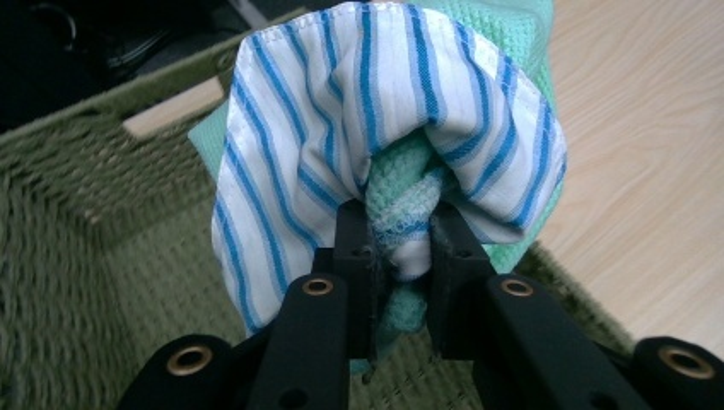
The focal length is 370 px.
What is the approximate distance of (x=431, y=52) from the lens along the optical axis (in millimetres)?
84

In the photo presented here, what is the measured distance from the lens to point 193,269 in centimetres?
31.6

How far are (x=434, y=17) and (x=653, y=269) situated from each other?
0.312 meters

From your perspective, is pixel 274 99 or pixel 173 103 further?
pixel 173 103

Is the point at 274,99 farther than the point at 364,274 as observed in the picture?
Yes

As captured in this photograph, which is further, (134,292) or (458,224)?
(134,292)

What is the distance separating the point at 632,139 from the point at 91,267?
19.72 inches

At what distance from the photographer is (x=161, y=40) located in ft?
4.857

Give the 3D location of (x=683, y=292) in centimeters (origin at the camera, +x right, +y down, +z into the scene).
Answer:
(24.9, 6.8, 28.2)

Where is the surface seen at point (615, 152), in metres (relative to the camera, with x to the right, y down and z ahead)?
(0.241, -0.049, 0.347)

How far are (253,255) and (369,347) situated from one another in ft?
0.161

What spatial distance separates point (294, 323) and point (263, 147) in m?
0.064

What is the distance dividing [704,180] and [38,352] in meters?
0.516

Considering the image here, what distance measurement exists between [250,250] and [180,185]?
0.285m

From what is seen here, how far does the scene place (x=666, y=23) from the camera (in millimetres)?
428

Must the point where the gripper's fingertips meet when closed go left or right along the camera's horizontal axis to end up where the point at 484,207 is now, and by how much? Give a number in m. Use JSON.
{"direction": "right", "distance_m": 0.021}

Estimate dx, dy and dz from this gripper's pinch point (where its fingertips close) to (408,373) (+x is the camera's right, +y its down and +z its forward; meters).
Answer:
(0.025, 0.116, 0.155)

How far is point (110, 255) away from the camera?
12.89 inches

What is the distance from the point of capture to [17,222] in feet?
0.824

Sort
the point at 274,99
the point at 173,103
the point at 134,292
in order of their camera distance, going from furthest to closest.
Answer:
the point at 173,103 → the point at 134,292 → the point at 274,99

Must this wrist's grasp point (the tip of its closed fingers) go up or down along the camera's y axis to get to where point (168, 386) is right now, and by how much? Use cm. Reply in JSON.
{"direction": "down", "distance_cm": 1.9}

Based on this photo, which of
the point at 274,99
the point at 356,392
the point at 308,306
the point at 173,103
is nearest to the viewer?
the point at 308,306

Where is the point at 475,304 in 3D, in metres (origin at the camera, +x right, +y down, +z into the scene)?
(0.024, 0.021, 0.078)

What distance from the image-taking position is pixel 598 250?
303 mm

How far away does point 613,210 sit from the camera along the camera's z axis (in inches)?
12.53

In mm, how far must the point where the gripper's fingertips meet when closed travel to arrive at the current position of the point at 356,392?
197

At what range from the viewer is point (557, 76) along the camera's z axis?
1.310ft
